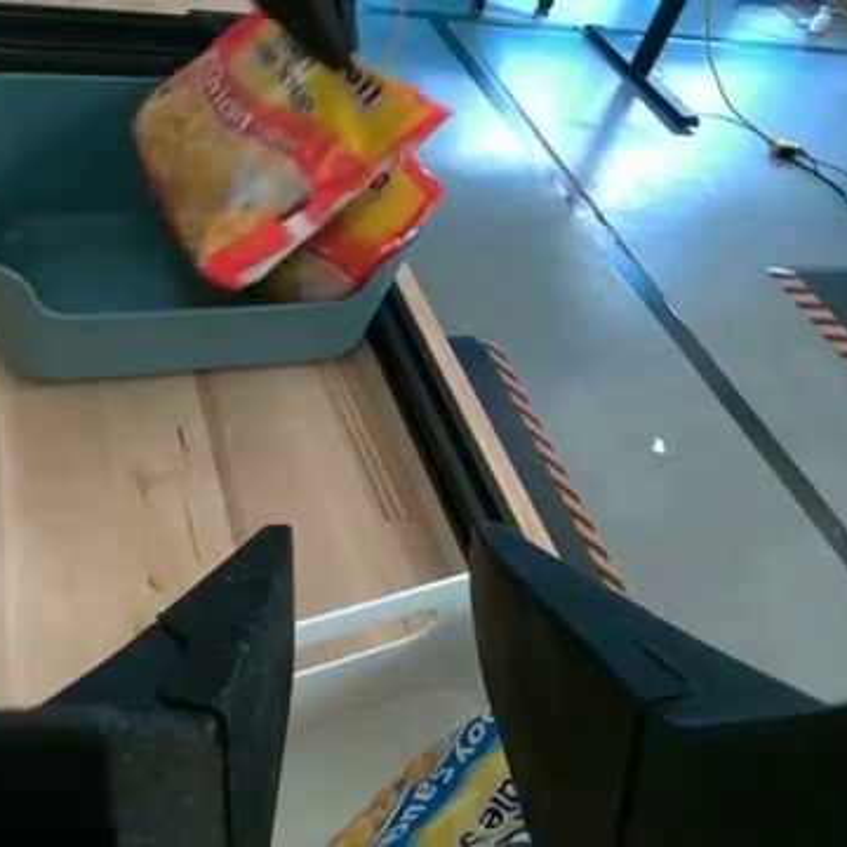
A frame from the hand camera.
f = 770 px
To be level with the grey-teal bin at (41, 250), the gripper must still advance 311 millimetres.
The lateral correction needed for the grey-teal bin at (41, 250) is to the left.
